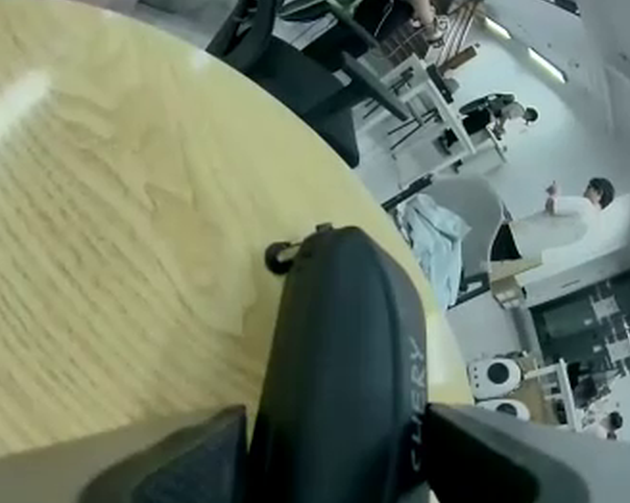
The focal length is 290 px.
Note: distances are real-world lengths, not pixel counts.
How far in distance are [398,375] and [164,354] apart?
0.08 meters

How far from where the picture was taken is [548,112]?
3.74 meters

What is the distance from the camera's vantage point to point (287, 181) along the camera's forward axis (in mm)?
182

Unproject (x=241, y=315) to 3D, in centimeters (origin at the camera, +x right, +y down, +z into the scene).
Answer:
(-3.2, 2.8, 12.2)

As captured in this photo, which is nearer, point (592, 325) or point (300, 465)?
point (300, 465)

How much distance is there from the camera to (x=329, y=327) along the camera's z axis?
90mm

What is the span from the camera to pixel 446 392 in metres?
0.23

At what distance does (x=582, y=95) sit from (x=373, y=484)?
607.1cm

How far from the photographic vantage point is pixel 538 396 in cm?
179.0

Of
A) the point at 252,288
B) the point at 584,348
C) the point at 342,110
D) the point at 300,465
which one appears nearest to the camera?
the point at 300,465

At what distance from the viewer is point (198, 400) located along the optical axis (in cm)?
9.6

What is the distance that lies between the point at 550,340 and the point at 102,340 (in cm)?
642.9

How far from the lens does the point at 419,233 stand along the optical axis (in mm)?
988

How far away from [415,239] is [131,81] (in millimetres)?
945

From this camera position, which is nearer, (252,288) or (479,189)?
(252,288)

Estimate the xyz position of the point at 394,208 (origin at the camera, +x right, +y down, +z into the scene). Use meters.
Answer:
(0.295, -0.163, 1.047)

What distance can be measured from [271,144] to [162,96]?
0.241 feet

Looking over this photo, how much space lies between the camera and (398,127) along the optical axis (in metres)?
3.09

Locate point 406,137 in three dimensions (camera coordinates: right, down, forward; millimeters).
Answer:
(976, -1255, 2952)

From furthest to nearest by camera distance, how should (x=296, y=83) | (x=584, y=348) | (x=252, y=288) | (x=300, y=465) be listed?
(x=584, y=348) > (x=296, y=83) > (x=252, y=288) > (x=300, y=465)

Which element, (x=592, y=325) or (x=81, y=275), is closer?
(x=81, y=275)

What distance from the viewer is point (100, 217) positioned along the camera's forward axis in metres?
0.10

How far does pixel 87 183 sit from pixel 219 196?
0.06 meters
